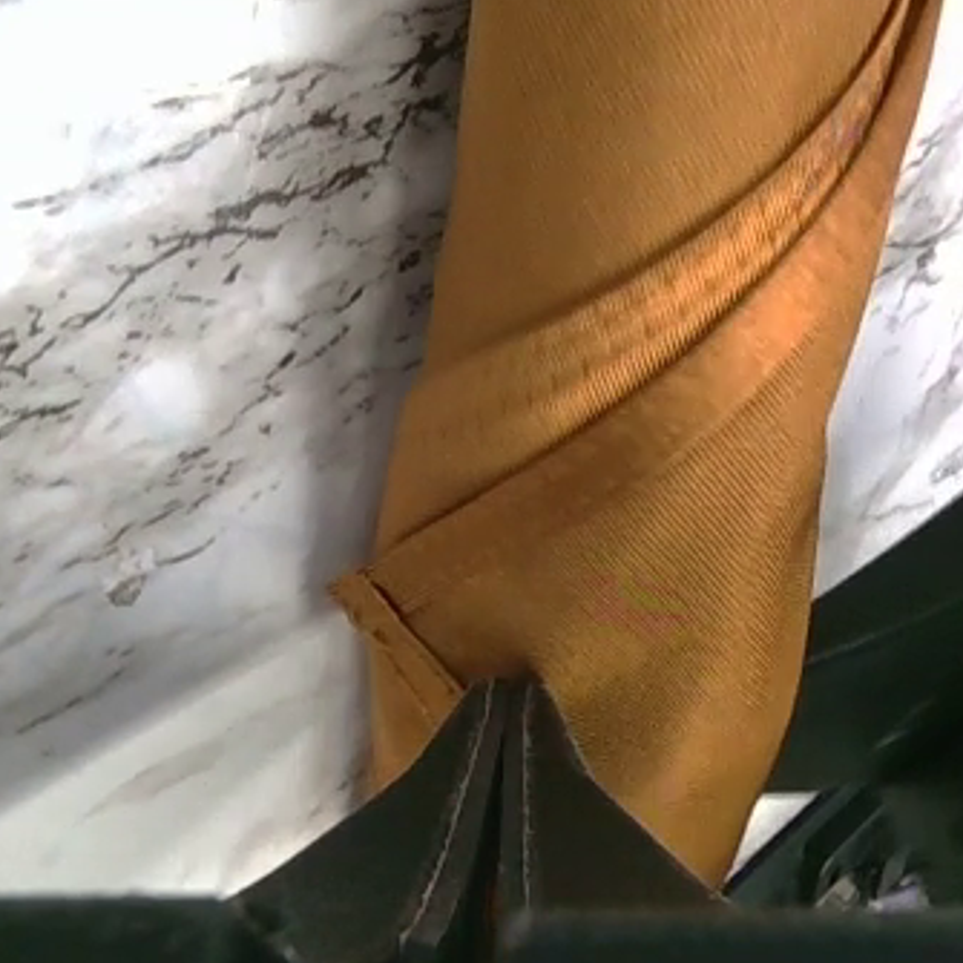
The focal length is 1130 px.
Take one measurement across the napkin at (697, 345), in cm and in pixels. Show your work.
Real size ≈ 5.2 cm
Edges: (435, 290), (840, 375)
Size in pixels = √((840 - 435)² + (375 - 290)²) = 414 px
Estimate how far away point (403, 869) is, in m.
0.085
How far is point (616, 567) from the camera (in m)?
0.138
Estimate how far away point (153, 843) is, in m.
0.156
